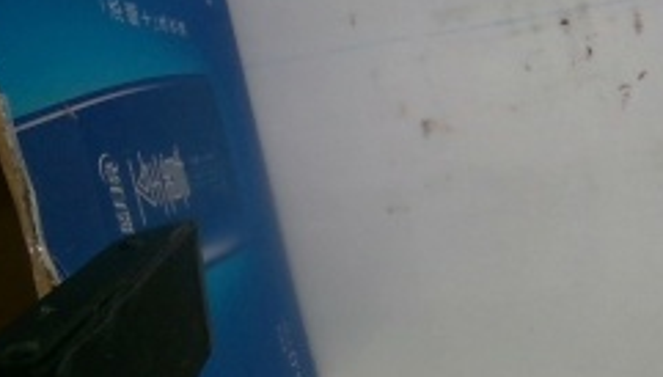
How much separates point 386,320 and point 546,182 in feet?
0.34

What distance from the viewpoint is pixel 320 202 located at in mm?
289

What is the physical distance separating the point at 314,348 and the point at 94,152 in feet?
0.58

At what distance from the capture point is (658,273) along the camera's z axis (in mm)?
264

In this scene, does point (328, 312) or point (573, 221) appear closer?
point (573, 221)

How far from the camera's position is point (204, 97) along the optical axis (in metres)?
0.23

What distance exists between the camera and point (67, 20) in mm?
157

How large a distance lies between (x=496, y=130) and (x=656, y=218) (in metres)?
0.09

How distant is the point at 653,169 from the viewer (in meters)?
0.26

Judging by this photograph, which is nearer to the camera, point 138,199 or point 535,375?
point 138,199

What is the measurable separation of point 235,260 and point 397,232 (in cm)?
8.6

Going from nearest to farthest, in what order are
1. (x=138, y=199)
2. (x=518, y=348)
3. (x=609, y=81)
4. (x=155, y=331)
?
(x=155, y=331) < (x=138, y=199) < (x=609, y=81) < (x=518, y=348)

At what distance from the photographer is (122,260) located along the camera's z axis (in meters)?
0.09

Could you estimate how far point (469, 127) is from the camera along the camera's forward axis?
270 millimetres

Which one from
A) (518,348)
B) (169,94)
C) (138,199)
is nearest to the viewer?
(138,199)

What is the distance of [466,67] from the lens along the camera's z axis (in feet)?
0.87

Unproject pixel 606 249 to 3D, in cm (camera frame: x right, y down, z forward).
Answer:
(13.0, 2.9, 26.7)

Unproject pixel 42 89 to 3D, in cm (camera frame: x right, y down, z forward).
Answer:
(-6.3, -2.2, 14.2)

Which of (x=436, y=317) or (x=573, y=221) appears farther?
(x=436, y=317)

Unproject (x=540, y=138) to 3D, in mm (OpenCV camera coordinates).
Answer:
(96, -23, 265)

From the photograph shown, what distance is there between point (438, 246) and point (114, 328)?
22.2cm

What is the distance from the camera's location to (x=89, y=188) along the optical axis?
15.3 cm

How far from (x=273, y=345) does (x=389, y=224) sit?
0.252 ft
